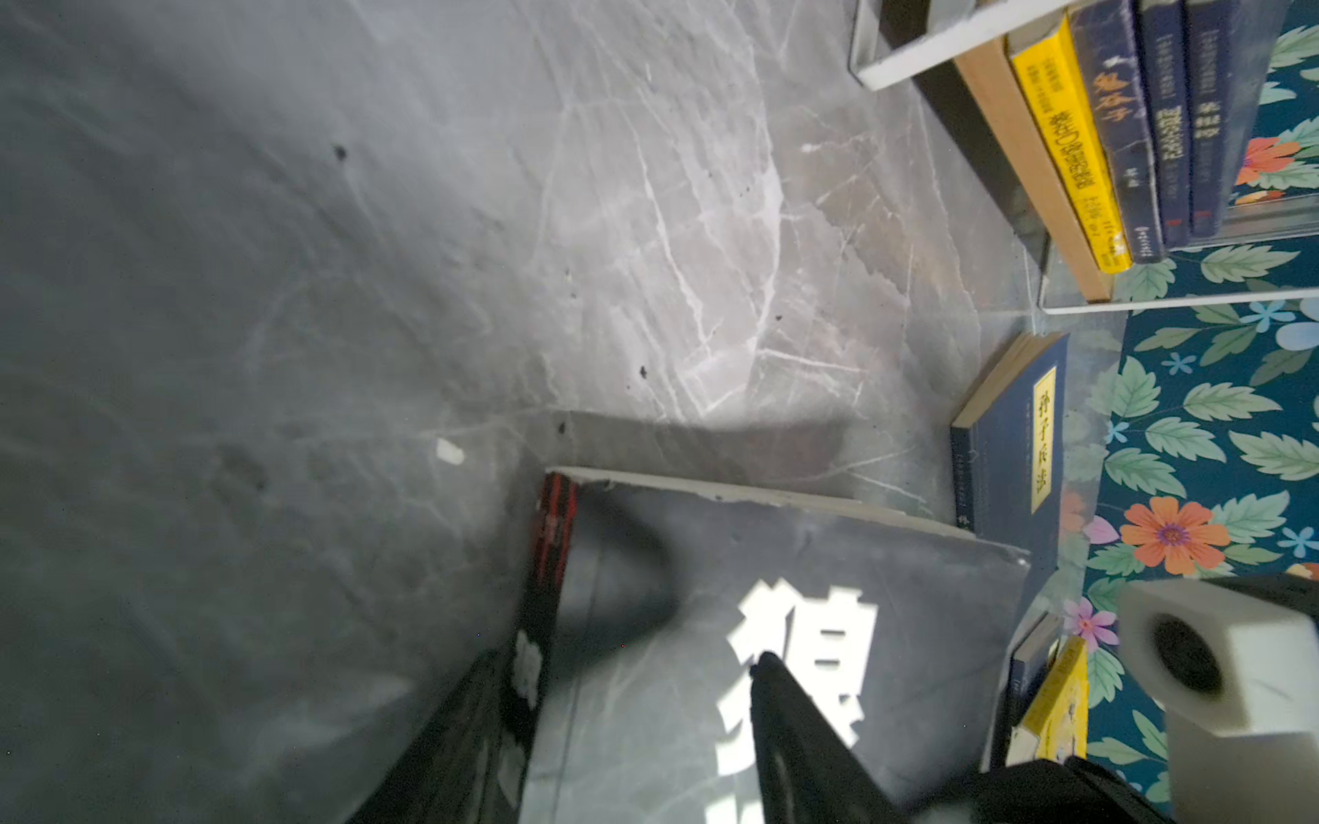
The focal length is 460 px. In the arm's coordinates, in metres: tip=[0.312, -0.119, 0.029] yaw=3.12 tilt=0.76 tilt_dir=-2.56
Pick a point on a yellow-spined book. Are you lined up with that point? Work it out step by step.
Yellow-spined book: at (1041, 53)
Going straight down, the gripper lands at: (623, 679)
Error right in the picture: about 0.132 m
Error up in the picture: about 0.150 m
Picture right, in the arm's axes = (cos(yaw), sin(yaw)) = (cos(3.12), sin(3.12)) = (-1.000, 0.022)
Picture up, in the arm's axes = (-sin(yaw), cos(yaw)) = (-0.022, -1.000)
Move = error right * picture right + error up * picture up = 0.132 * (-1.000, 0.022) + 0.150 * (-0.022, -1.000) = (-0.135, -0.147) m
Goal = tip + move = (0.312, -0.119) + (-0.135, -0.147) = (0.177, -0.266) m
Length of the move = sqrt((-0.135)^2 + (-0.147)^2) = 0.200 m
Lined up (within 0.02 m)? 0.200 >= 0.02, so no
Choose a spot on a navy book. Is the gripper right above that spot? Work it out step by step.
Navy book: at (1137, 207)
Going straight down, the gripper lands at: (623, 679)
Error right in the picture: about 0.261 m
Error up in the picture: about 0.133 m
Picture right, in the arm's axes = (cos(yaw), sin(yaw)) = (cos(3.12), sin(3.12)) = (-1.000, 0.022)
Picture up, in the arm's axes = (-sin(yaw), cos(yaw)) = (-0.022, -1.000)
Move = error right * picture right + error up * picture up = 0.261 * (-1.000, 0.022) + 0.133 * (-0.022, -1.000) = (-0.264, -0.127) m
Goal = tip + move = (0.312, -0.119) + (-0.264, -0.127) = (0.048, -0.246) m
Length of the move = sqrt((-0.264)^2 + (-0.127)^2) = 0.293 m
Lined up (within 0.02 m)? 0.293 >= 0.02, so no
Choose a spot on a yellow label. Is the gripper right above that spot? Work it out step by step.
Yellow label: at (1041, 413)
Going straight down, the gripper lands at: (623, 679)
Error right in the picture: about 0.345 m
Error up in the picture: about 0.038 m
Picture right, in the arm's axes = (cos(yaw), sin(yaw)) = (cos(3.12), sin(3.12)) = (-1.000, 0.022)
Picture up, in the arm's axes = (-sin(yaw), cos(yaw)) = (-0.022, -1.000)
Move = error right * picture right + error up * picture up = 0.345 * (-1.000, 0.022) + 0.038 * (-0.022, -1.000) = (-0.346, -0.030) m
Goal = tip + move = (0.312, -0.119) + (-0.346, -0.030) = (-0.034, -0.149) m
Length of the move = sqrt((-0.346)^2 + (-0.030)^2) = 0.347 m
Lined up (within 0.02 m)? 0.347 >= 0.02, so no
